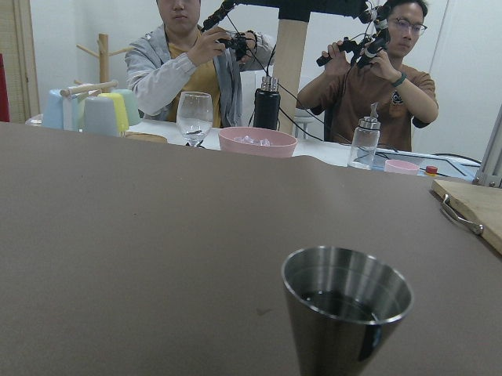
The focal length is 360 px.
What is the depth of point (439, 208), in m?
0.547
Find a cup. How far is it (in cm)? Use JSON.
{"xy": [347, 299], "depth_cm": 15.4}
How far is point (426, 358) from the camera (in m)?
0.260
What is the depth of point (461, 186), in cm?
60.6
